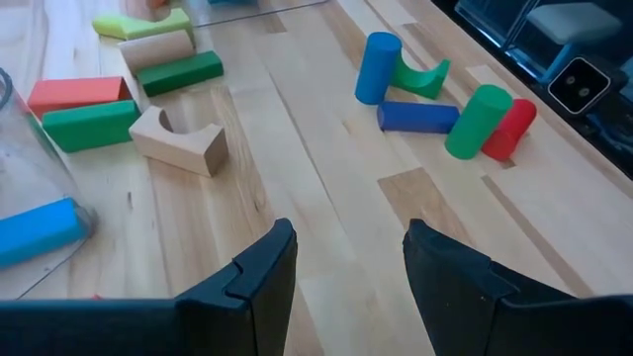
<question>To slide the tan wooden arch block at pixel x=194, y=151 toward the centre of the photo, which side of it should you push on, right or left? Format: JSON</question>
<answer>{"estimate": "left"}</answer>
<question>On a slide of this picture viewed from its printed side, which way from the green cylinder at pixel x=489, y=105 is the tan wooden arch block at pixel x=194, y=151, left or right? Format: JSON</question>
<answer>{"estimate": "left"}</answer>
<question>Scanning the image like a line of English text, which would you come to first, the blue cylinder at pixel x=383, y=47 or the green cylinder at pixel x=489, y=105? Format: JSON</question>
<answer>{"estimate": "the blue cylinder"}</answer>
